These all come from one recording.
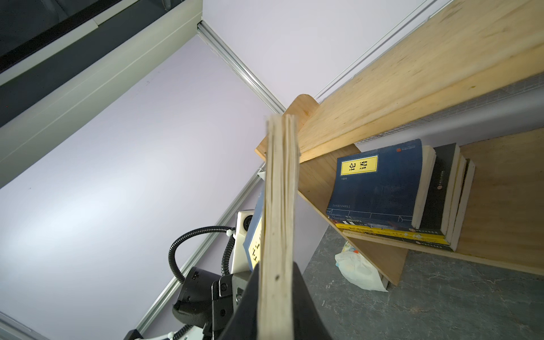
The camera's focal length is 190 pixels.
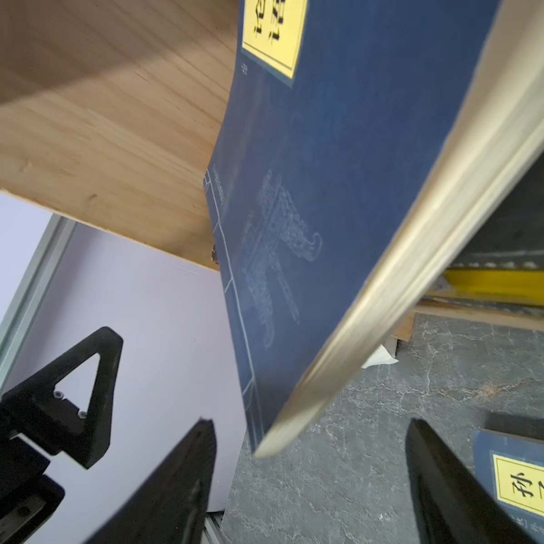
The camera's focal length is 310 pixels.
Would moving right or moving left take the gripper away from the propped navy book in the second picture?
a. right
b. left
b
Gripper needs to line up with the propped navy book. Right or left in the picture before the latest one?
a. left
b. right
b
